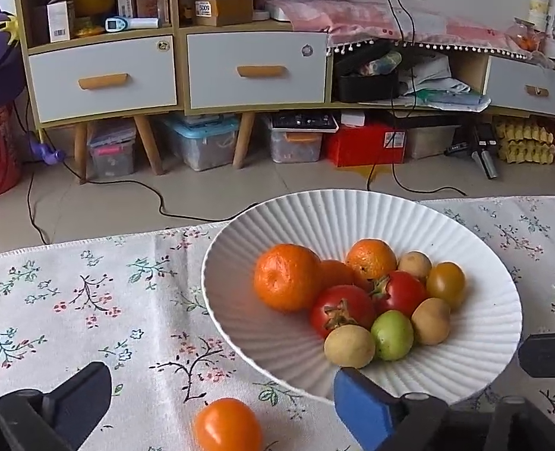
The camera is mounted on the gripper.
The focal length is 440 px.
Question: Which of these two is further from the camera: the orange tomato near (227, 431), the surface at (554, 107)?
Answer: the surface at (554, 107)

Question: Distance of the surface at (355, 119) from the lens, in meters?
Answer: 1.22 meters

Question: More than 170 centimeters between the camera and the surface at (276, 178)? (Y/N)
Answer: N

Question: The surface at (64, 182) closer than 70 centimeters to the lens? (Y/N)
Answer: N

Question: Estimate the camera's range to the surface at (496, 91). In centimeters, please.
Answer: 123 centimeters

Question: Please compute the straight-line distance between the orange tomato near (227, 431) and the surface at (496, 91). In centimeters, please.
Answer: 136 centimeters

